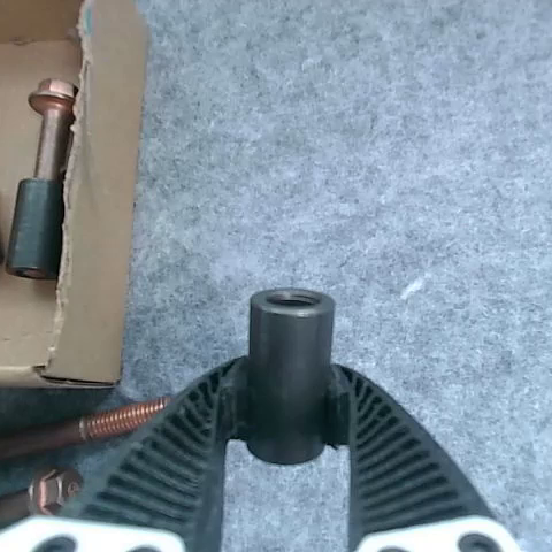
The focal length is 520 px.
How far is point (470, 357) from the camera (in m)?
0.180
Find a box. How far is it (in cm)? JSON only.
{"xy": [98, 230], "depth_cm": 16.8}
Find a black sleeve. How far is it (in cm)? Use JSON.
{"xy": [290, 367], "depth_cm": 10.7}
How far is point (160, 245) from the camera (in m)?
0.197
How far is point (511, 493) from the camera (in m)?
0.169
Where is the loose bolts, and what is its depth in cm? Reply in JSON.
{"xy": [62, 435], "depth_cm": 17.5}
